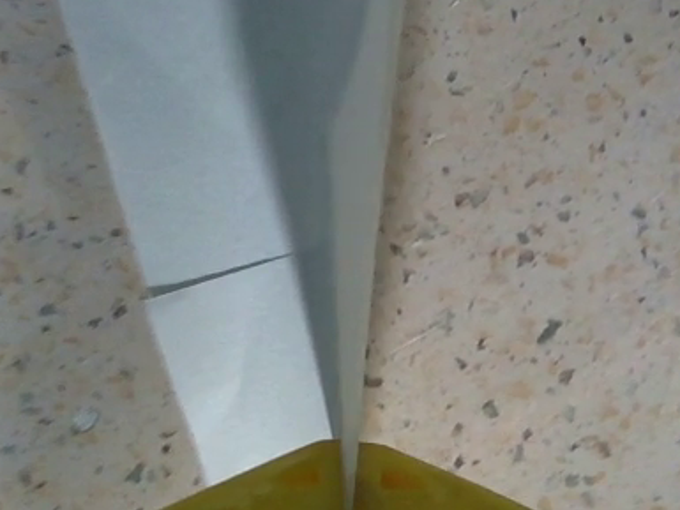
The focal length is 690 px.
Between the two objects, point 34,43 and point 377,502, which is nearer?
point 377,502

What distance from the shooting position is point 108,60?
12.0 centimetres

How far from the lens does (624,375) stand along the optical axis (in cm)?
12.9

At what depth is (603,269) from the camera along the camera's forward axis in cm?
12.7

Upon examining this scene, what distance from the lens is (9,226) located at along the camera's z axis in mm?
121

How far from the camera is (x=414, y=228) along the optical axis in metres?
0.12

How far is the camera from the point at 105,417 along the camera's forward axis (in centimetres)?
12.5

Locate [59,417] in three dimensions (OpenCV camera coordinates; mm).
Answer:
(-51, 29, 124)

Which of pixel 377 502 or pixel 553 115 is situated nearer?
pixel 377 502

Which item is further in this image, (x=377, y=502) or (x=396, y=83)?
(x=396, y=83)

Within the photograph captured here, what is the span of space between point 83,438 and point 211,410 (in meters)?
0.02

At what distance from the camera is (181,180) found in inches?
4.83

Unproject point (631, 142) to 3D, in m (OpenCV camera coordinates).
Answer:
(0.054, -0.021, 0.126)

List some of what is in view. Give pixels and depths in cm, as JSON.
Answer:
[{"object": "white paper plane", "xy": [225, 73], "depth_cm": 12.2}]

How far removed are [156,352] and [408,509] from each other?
6.6 centimetres

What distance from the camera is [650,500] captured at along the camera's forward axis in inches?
5.16

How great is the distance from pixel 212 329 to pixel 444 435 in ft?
0.15
